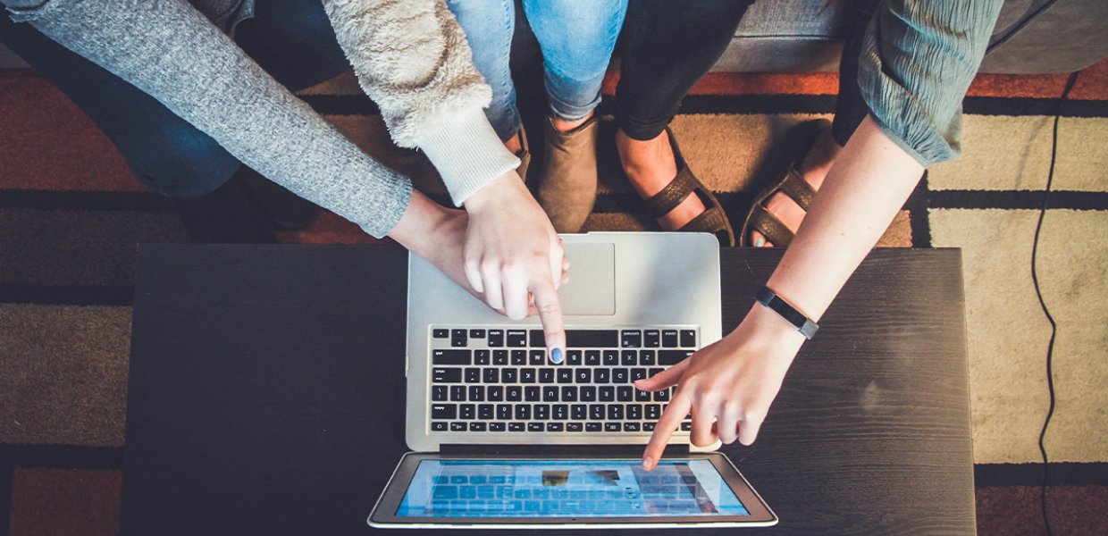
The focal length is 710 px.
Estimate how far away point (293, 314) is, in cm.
69.8
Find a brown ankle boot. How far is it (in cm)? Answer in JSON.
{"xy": [568, 175], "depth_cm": 102.7}
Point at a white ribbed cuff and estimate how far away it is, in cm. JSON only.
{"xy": [466, 153], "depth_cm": 64.4}
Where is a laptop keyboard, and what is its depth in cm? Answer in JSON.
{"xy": [549, 388], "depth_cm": 69.1}
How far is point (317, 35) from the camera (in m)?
0.839
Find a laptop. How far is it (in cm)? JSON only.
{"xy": [571, 406], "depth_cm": 68.9}
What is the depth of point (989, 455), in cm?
111.1
